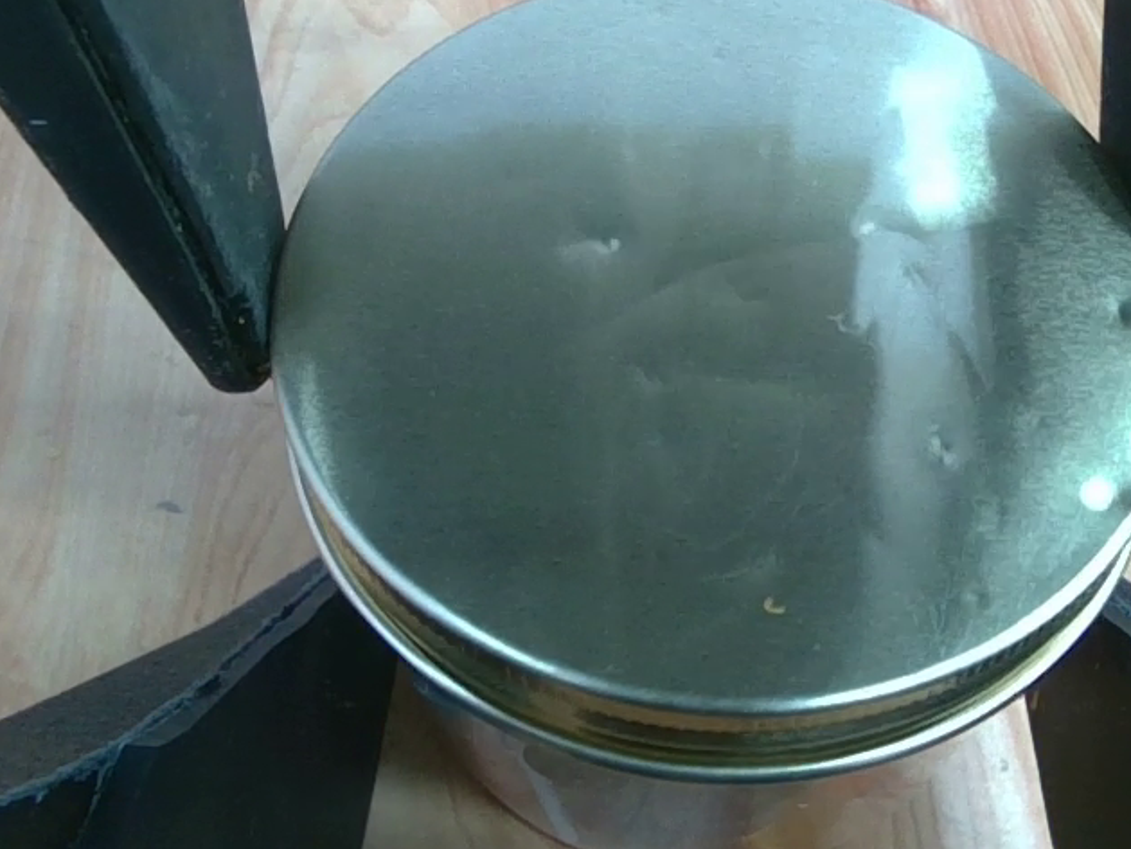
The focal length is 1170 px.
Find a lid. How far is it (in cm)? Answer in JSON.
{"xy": [727, 337], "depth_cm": 10.0}
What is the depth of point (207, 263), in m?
0.090
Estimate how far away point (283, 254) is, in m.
0.103
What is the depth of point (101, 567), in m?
0.149
